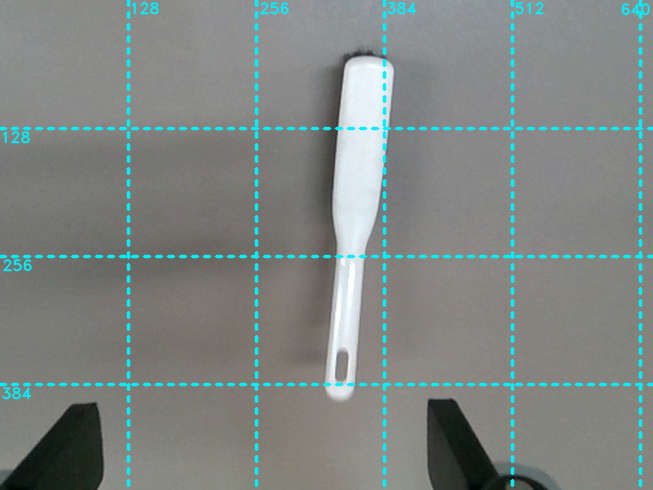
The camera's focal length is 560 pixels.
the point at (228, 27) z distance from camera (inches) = 18
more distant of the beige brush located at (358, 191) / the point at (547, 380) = point at (547, 380)
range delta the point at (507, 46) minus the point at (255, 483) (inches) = -6
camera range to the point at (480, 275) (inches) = 21
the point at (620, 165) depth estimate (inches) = 20
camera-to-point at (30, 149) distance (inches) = 19
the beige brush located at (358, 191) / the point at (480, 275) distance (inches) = 6
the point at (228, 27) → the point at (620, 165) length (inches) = 14
